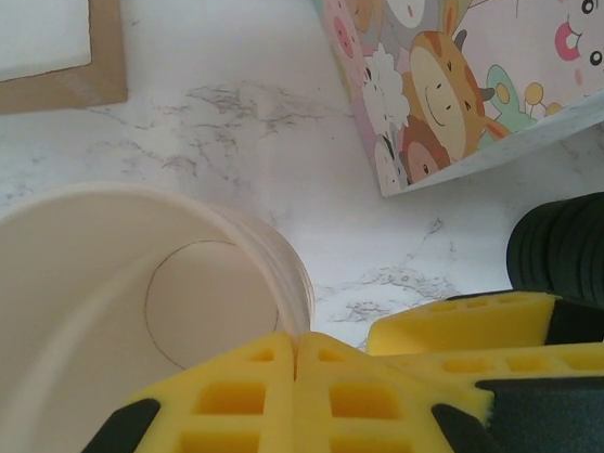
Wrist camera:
The distance between the camera and the top cream paper cup at (55, 292) comes out to 120 millimeters.
The distance between the camera and the surface at (342, 146) comes out to 311 millimeters.
The distance between the camera and the marble table at (218, 128) comes out to 305 millimeters.
The distance between the camera and the surface at (359, 275) comes out to 306 millimeters.
The distance between the camera and the surface at (510, 287) comes out to 314 millimeters.
The distance between the camera and the surface at (99, 259) comes out to 127 millimeters.
The Euclidean distance from the top cream paper cup at (55, 292) to the surface at (342, 146) measures 229 millimeters.
The distance between the lens and the surface at (341, 214) is 308 millimeters.
